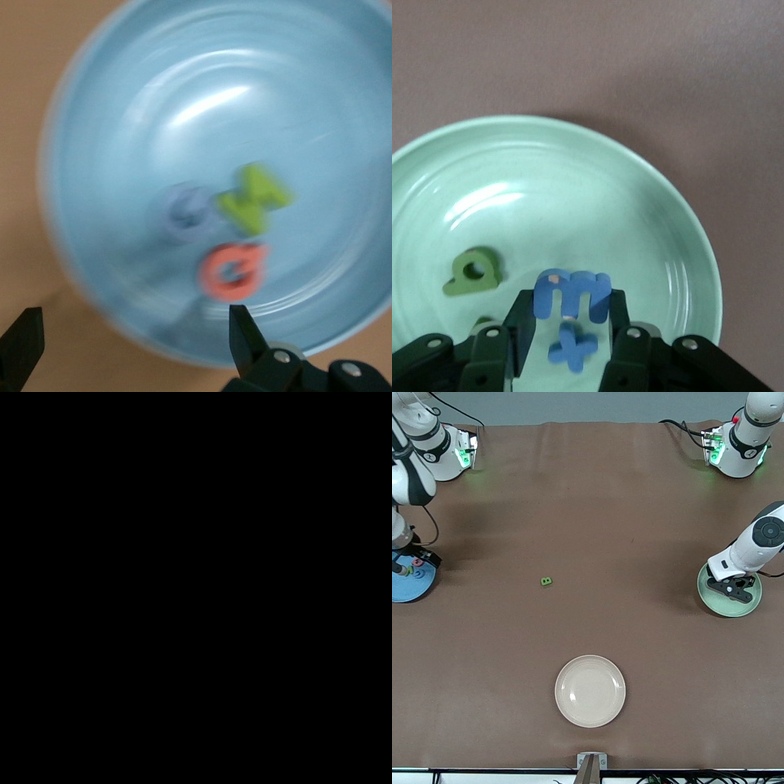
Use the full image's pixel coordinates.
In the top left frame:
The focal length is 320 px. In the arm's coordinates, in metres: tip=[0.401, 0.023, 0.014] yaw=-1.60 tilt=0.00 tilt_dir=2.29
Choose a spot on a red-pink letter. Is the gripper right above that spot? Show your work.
Red-pink letter: at (232, 270)
Going straight down, the gripper lands at: (136, 310)
Gap right in the picture ≈ 0.053 m
Gap up in the picture ≈ 0.018 m
Picture right, in the arm's axes = (cos(yaw), sin(yaw)) = (cos(-1.60), sin(-1.60)) = (-0.029, -1.000)
Picture up, in the arm's axes = (-sin(yaw), cos(yaw)) = (1.000, -0.029)
Move = gap right × picture right + gap up × picture up = 0.053 × (-0.029, -1.000) + 0.018 × (1.000, -0.029) = (0.016, -0.054) m
Goal = tip + move = (0.401, 0.023) + (0.016, -0.054) = (0.417, -0.031) m
Distance to move = √(0.016² + (-0.054)²) = 0.056 m
Lined up (within 0.02 m)? 0.056 ≥ 0.02, so no
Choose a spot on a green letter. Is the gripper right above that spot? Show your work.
Green letter: at (253, 199)
Going straight down, the gripper lands at: (136, 310)
Gap right in the picture ≈ 0.062 m
Gap up in the picture ≈ 0.058 m
Picture right, in the arm's axes = (cos(yaw), sin(yaw)) = (cos(-1.60), sin(-1.60)) = (-0.029, -1.000)
Picture up, in the arm's axes = (-sin(yaw), cos(yaw)) = (1.000, -0.029)
Move = gap right × picture right + gap up × picture up = 0.062 × (-0.029, -1.000) + 0.058 × (1.000, -0.029) = (0.056, -0.064) m
Goal = tip + move = (0.401, 0.023) + (0.056, -0.064) = (0.457, -0.041) m
Distance to move = √(0.056² + (-0.064)²) = 0.085 m
Lined up (within 0.02 m)? 0.085 ≥ 0.02, so no
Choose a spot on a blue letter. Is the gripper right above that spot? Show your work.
Blue letter: at (185, 212)
Going straight down, the gripper lands at: (136, 310)
Gap right in the picture ≈ 0.027 m
Gap up in the picture ≈ 0.050 m
Picture right, in the arm's axes = (cos(yaw), sin(yaw)) = (cos(-1.60), sin(-1.60)) = (-0.029, -1.000)
Picture up, in the arm's axes = (-sin(yaw), cos(yaw)) = (1.000, -0.029)
Move = gap right × picture right + gap up × picture up = 0.027 × (-0.029, -1.000) + 0.050 × (1.000, -0.029) = (0.049, -0.028) m
Goal = tip + move = (0.401, 0.023) + (0.049, -0.028) = (0.450, -0.005) m
Distance to move = √(0.049² + (-0.028)²) = 0.056 m
Lined up (within 0.02 m)? 0.056 ≥ 0.02, so no
